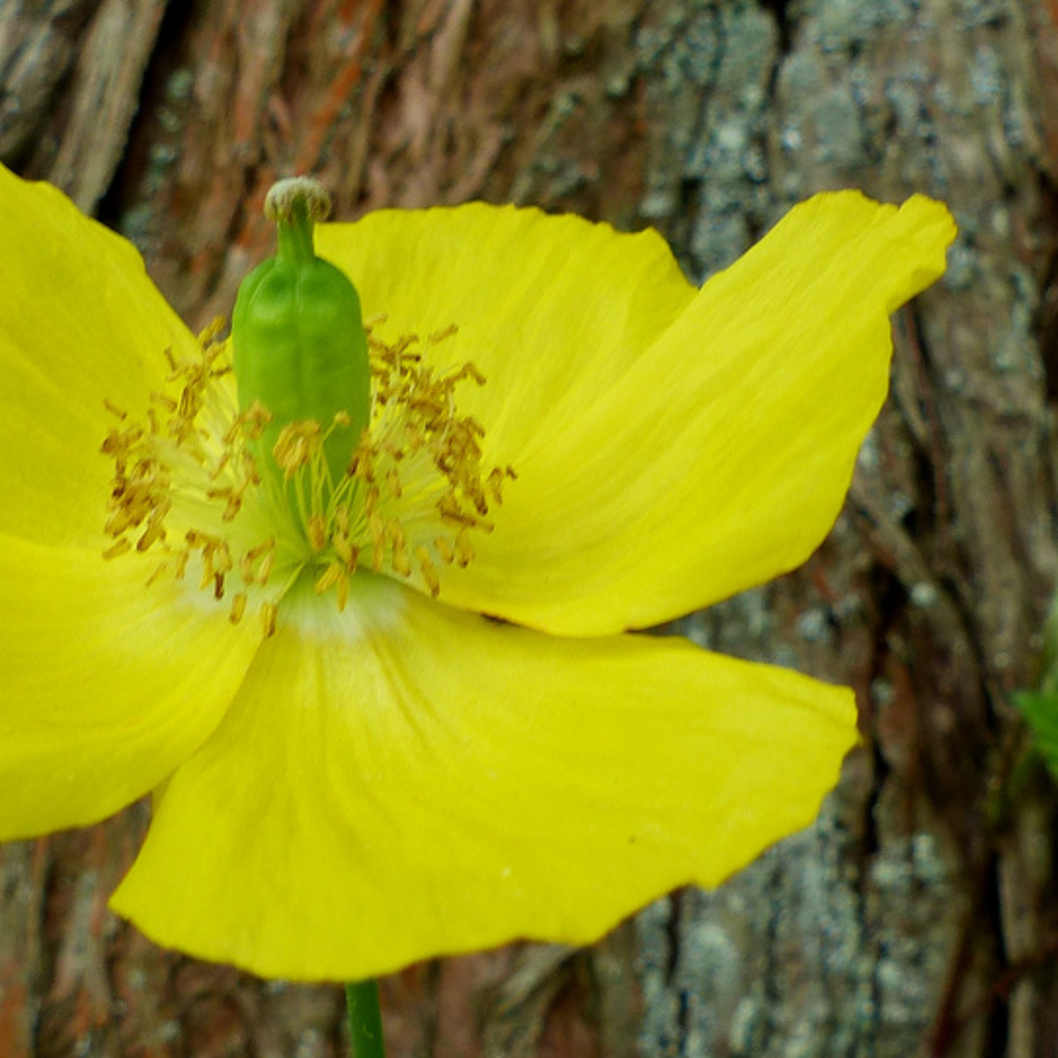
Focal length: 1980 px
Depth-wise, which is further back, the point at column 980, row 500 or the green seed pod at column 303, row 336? the point at column 980, row 500
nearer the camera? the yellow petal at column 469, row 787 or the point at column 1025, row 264 the yellow petal at column 469, row 787
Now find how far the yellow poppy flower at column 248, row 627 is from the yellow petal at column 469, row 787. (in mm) 19mm
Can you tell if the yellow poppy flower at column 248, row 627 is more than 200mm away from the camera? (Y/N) N
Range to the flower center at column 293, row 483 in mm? 105mm
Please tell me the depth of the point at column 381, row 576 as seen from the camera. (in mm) 108mm
